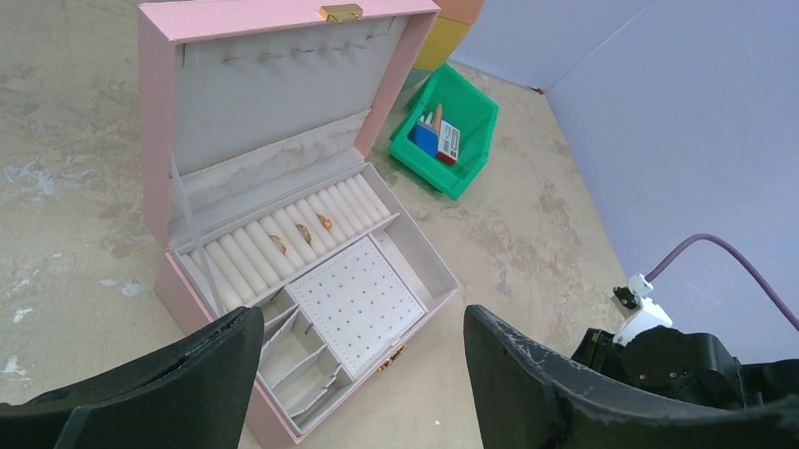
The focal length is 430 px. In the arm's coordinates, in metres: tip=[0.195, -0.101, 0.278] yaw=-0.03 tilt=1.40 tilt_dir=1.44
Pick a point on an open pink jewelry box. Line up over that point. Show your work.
Open pink jewelry box: at (155, 149)
Where the gripper would land: (206, 419)
Error right in the image ≈ -0.086 m
Error up in the image ≈ 0.119 m
Image right, in the arm's axes = (cos(yaw), sin(yaw)) = (cos(-0.03), sin(-0.03)) = (1.000, -0.030)
Image up, in the arm's axes = (-sin(yaw), cos(yaw)) = (0.030, 1.000)
Move = error right × image right + error up × image up = -0.086 × (1.000, -0.030) + 0.119 × (0.030, 1.000) = (-0.082, 0.122) m
Goal = tip + move = (0.195, -0.101) + (-0.082, 0.122) = (0.113, 0.021) m
Length of the move = √((-0.082)² + 0.122²) = 0.147 m
Lined up before the move (within 0.02 m)? 0.147 ≥ 0.02, so no
